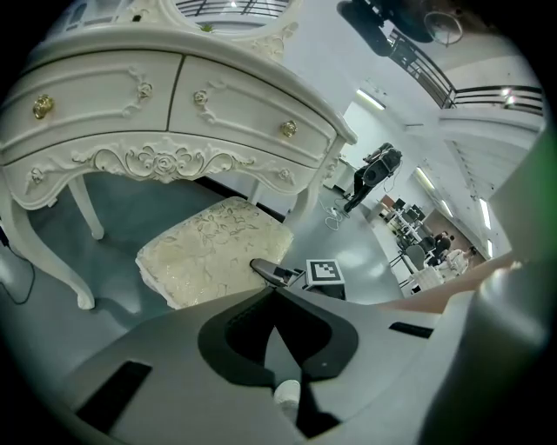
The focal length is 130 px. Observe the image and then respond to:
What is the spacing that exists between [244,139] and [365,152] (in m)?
3.824

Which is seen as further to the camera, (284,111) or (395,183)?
(395,183)

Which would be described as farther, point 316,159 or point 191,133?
point 316,159

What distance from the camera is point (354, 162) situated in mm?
2968

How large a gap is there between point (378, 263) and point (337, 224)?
2.512 ft

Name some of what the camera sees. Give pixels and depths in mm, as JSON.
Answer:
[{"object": "dressing table", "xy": [165, 161], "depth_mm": 154}]

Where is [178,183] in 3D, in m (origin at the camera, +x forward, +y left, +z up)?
(0.893, 0.770, 0.306)

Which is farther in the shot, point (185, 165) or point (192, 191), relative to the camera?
point (192, 191)

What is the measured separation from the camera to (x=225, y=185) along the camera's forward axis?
99.8cm

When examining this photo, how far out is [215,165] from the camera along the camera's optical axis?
212 millimetres

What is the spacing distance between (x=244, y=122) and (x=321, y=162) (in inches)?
10.85

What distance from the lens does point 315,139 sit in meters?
0.269

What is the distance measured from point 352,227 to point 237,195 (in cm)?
180.2

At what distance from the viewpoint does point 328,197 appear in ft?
7.963

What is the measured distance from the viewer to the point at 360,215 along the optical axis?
2699mm

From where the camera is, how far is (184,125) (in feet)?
0.472

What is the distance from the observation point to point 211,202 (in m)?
0.928

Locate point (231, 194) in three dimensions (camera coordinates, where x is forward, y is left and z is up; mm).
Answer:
(1021, 360, 225)
